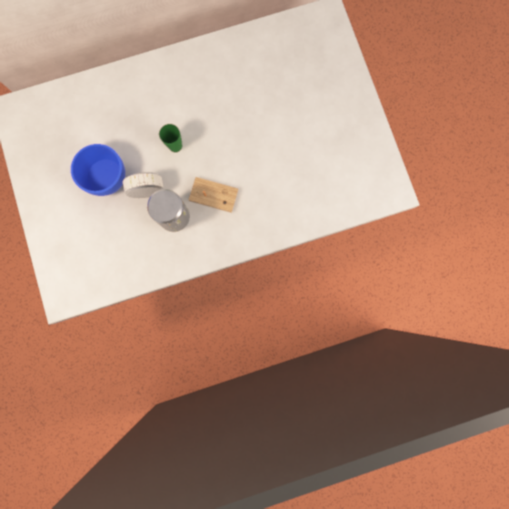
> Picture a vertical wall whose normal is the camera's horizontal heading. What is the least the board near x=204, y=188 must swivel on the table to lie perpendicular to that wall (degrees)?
Around 74 deg.
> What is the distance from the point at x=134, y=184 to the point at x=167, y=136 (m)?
Around 0.155m.
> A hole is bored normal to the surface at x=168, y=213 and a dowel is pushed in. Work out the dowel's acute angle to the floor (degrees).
Around 90 deg.
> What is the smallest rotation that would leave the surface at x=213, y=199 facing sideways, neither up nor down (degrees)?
Around 90 deg.
